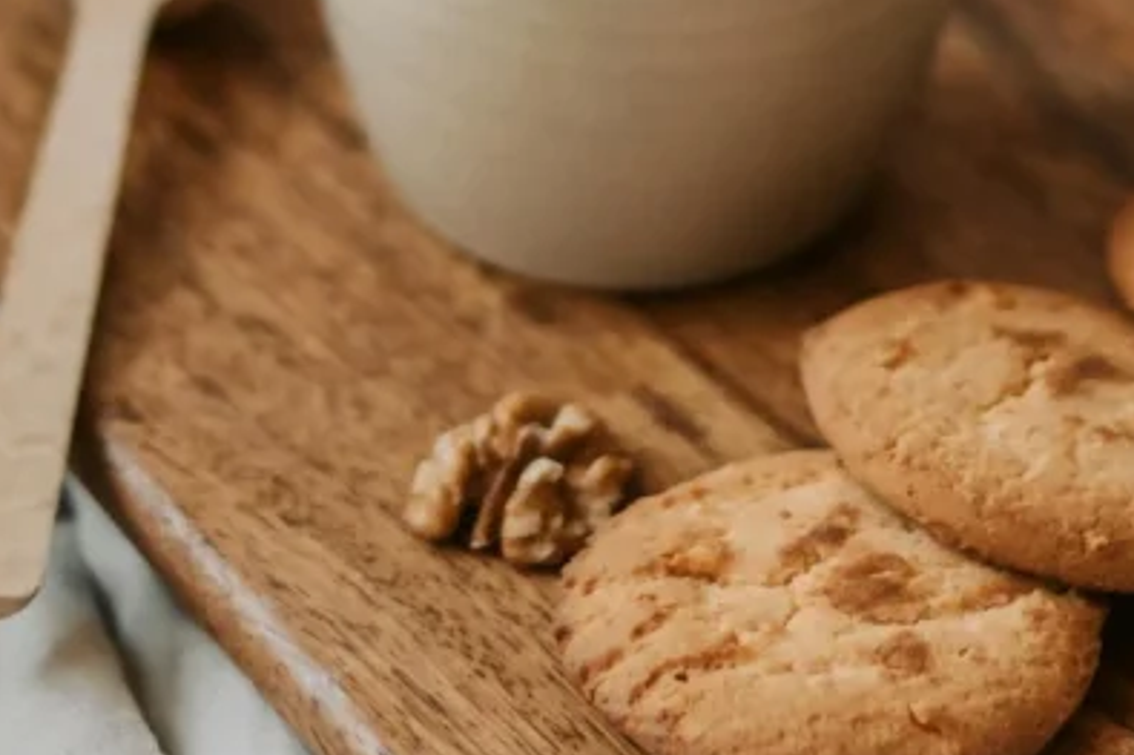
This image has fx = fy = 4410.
Q: distance between the wooden cutting board at x=423, y=334 and the round cookie at x=816, y=647 in centimeters?
Answer: roughly 8.8 centimetres
